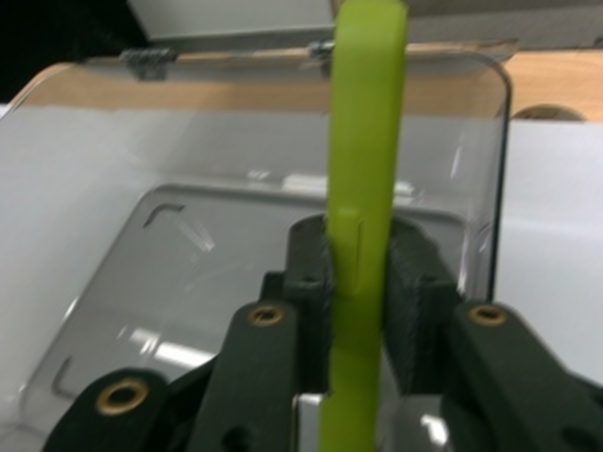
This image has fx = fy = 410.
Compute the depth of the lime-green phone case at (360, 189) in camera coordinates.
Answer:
Around 8.4cm.
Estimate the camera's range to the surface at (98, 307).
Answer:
Around 25.0cm.
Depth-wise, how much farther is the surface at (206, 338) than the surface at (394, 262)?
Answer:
Around 13.3cm.
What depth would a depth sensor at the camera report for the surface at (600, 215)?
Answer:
Around 19.9cm.
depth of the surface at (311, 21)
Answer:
Around 138.8cm.
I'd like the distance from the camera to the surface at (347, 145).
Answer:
Around 8.1cm.
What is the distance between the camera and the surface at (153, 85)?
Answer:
Around 21.6cm.
